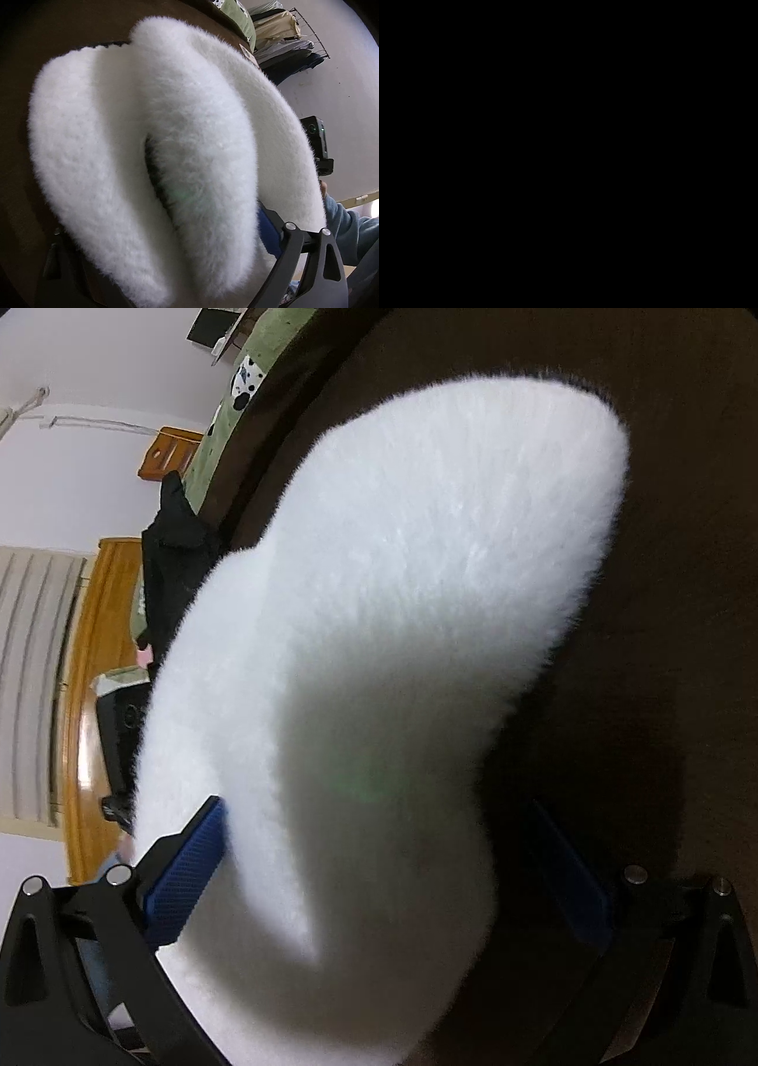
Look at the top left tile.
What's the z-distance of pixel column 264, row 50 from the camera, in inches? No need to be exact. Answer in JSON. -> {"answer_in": 32}
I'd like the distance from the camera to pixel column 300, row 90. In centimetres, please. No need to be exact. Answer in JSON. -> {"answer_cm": 106}
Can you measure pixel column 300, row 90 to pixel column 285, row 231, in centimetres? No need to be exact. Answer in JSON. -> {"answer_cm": 164}
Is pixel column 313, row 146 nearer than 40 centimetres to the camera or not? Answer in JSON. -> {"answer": true}
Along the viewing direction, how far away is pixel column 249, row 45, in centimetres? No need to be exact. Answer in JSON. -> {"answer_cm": 57}
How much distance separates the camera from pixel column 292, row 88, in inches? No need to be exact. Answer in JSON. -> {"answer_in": 44}
